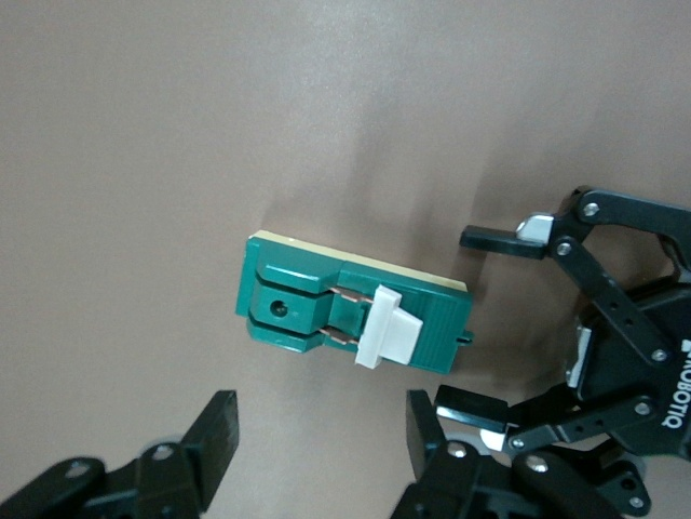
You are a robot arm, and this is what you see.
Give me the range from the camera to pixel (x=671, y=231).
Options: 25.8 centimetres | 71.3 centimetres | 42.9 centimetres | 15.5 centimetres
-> 15.5 centimetres
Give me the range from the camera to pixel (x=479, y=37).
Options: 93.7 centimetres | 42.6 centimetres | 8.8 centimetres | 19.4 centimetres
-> 19.4 centimetres
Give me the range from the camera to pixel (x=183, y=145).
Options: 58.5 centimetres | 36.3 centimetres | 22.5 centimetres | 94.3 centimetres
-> 22.5 centimetres
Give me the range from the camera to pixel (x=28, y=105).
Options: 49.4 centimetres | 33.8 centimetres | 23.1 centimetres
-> 23.1 centimetres
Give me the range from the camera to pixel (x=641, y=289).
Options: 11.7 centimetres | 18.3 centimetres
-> 18.3 centimetres
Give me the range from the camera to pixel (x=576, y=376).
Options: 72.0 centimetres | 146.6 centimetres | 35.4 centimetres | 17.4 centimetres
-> 17.4 centimetres
